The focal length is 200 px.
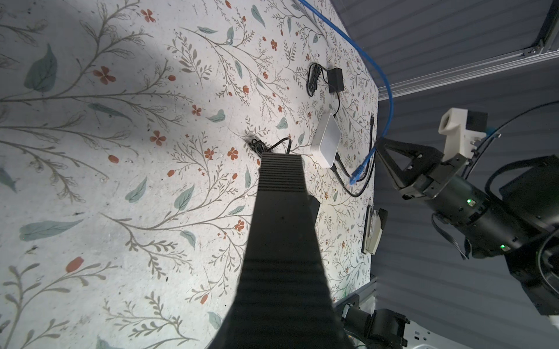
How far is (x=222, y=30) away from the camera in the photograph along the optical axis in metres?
0.26

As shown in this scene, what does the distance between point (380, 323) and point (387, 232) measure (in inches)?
15.41

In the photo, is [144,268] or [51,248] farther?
[144,268]

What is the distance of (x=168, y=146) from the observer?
0.21 metres

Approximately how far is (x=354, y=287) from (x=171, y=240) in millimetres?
582

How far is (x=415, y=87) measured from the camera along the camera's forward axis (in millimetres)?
791

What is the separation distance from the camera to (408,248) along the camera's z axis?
0.72 metres

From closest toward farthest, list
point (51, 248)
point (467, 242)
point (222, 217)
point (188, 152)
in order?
1. point (51, 248)
2. point (188, 152)
3. point (222, 217)
4. point (467, 242)

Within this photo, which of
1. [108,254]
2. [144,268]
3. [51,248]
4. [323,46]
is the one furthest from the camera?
[323,46]

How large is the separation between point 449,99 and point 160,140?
3.084 feet

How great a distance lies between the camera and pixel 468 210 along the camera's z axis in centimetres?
25.7

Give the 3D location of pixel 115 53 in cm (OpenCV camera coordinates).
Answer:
(-15.0, -10.3, 17.8)

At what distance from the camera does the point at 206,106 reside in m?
0.24

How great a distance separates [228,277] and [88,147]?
0.672ft

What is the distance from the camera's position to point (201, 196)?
9.42 inches

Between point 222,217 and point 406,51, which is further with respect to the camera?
point 406,51

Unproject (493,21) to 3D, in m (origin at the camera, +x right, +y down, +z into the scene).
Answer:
(0.586, -0.391, 0.535)

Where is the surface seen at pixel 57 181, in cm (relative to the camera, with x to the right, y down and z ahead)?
(-17.2, 0.5, 15.2)

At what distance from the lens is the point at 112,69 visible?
0.580 ft

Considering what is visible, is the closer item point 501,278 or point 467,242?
point 467,242

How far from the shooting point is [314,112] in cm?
43.8

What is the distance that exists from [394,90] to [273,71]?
728 mm

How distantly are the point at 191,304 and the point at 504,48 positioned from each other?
1018mm
